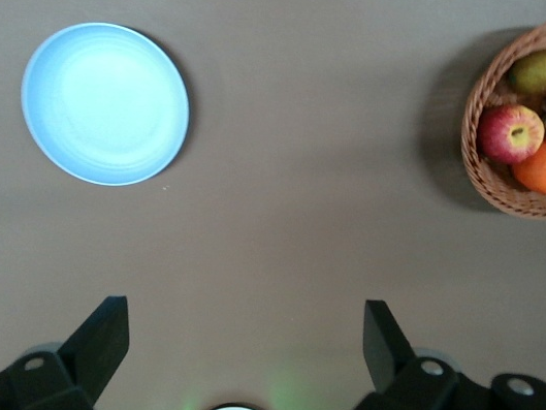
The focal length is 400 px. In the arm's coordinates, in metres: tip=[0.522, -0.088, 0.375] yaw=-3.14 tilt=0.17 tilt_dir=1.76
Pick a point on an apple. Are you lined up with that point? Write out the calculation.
Apple: pixel (511, 134)
Spot straight below the gripper: (254, 146)
Offset right in the picture ≈ 0.303 m
Offset up in the picture ≈ 0.020 m
Picture right, in the arm's axes = (cos(yaw), sin(yaw)) = (cos(-3.14), sin(-3.14)) = (-1.000, -0.002)
Picture up, in the arm's axes = (-sin(yaw), cos(yaw)) = (0.002, -1.000)
Move = offset right × picture right + offset up × picture up = 0.303 × (-1.000, -0.002) + 0.020 × (0.002, -1.000) = (-0.303, -0.021) m
Target = tip + move = (0.522, -0.088) + (-0.303, -0.021) = (0.219, -0.109) m
Distance to move = √((-0.303)² + (-0.021)²) = 0.304 m
Lined up (within 0.02 m)? 0.304 ≥ 0.02, so no
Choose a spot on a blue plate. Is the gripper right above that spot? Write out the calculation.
Blue plate: pixel (105, 102)
Spot straight below the gripper: (254, 146)
Offset right in the picture ≈ -0.185 m
Offset up in the picture ≈ 0.062 m
Picture right, in the arm's axes = (cos(yaw), sin(yaw)) = (cos(-3.14), sin(-3.14)) = (-1.000, -0.002)
Picture up, in the arm's axes = (-sin(yaw), cos(yaw)) = (0.002, -1.000)
Move = offset right × picture right + offset up × picture up = -0.185 × (-1.000, -0.002) + 0.062 × (0.002, -1.000) = (0.185, -0.062) m
Target = tip + move = (0.522, -0.088) + (0.185, -0.062) = (0.707, -0.150) m
Distance to move = √(0.185² + (-0.062)²) = 0.195 m
Lined up (within 0.02 m)? 0.195 ≥ 0.02, so no
